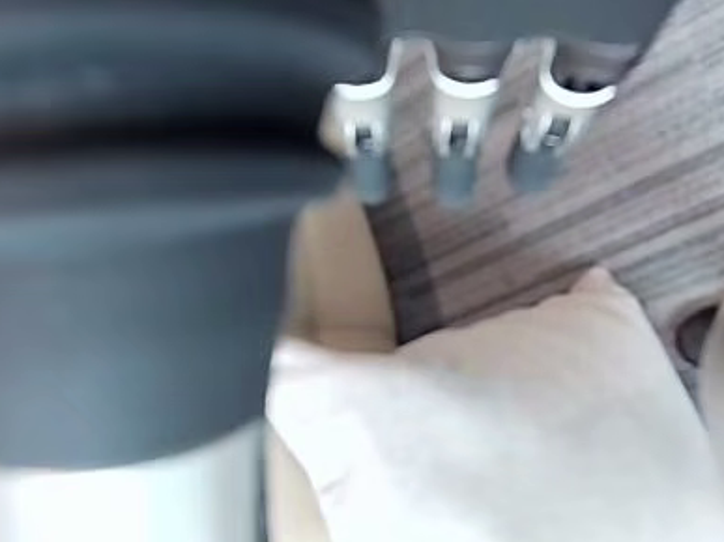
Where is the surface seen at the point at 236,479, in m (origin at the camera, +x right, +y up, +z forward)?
(-0.014, -0.023, 0.061)

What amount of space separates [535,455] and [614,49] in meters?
0.304

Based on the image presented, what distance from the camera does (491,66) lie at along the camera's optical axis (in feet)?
0.413

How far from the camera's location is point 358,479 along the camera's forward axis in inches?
12.62

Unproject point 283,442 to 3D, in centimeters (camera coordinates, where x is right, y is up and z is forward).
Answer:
(-4.7, -10.3, 33.6)

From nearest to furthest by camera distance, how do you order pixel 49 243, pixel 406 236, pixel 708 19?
pixel 49 243 → pixel 708 19 → pixel 406 236

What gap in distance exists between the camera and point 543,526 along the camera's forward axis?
327 mm

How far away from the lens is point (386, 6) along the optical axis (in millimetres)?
67

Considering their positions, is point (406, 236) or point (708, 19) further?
point (406, 236)

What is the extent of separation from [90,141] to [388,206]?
65.5cm

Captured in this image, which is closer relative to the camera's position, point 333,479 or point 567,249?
point 333,479

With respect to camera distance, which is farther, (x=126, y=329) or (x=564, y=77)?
(x=564, y=77)

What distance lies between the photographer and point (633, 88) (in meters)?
0.559

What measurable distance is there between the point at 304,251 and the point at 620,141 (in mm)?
336

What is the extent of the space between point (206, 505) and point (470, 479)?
297 millimetres

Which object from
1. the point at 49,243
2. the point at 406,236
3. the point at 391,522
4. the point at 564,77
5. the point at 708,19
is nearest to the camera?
the point at 49,243

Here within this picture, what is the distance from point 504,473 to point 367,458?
8.5cm

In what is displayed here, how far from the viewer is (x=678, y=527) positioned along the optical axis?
14.43 inches

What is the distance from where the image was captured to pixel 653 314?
52.0 centimetres

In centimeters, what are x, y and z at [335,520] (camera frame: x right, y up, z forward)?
(-1.5, -14.3, 31.7)

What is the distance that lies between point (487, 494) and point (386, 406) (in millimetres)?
79

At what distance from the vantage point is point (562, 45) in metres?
0.107

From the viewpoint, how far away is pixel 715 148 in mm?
514
